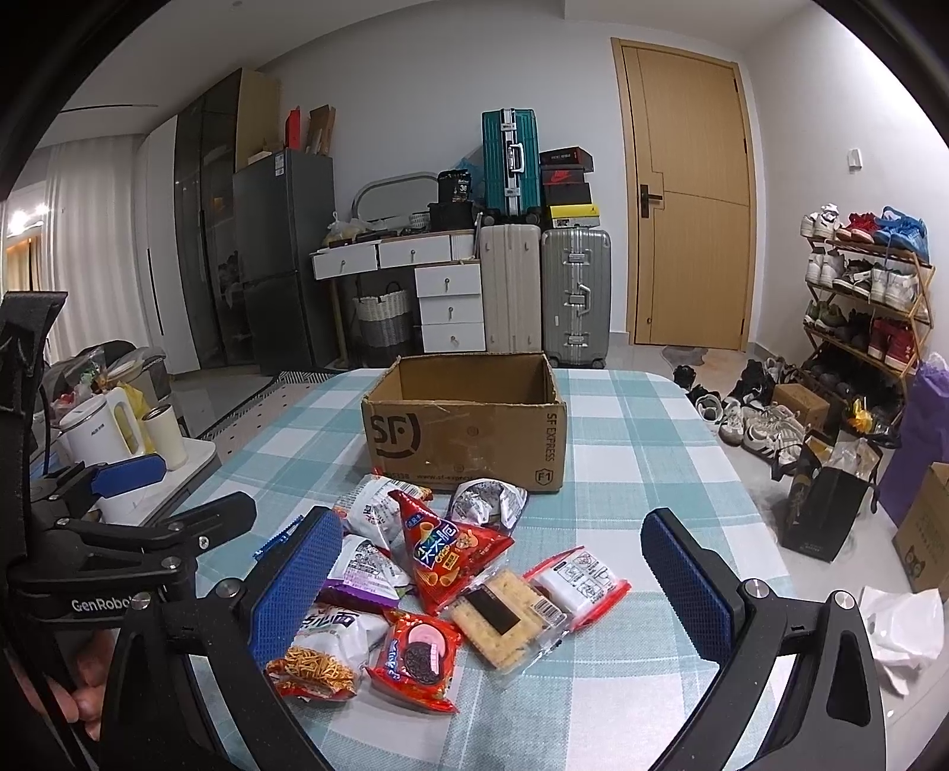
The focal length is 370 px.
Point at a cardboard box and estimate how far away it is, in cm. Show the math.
Pixel: (446, 421)
Endpoints: (363, 422), (566, 422)
Apparent size = 566 - 363 = 203 px
Real size ≈ 20.7 cm
Depth = focal length * real size / apparent size = 370 * 20.7 / 203 = 37.7 cm
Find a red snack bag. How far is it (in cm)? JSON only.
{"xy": [413, 668], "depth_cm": 19.0}
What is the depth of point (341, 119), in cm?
186.3
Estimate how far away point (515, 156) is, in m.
1.614
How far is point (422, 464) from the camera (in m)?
0.381
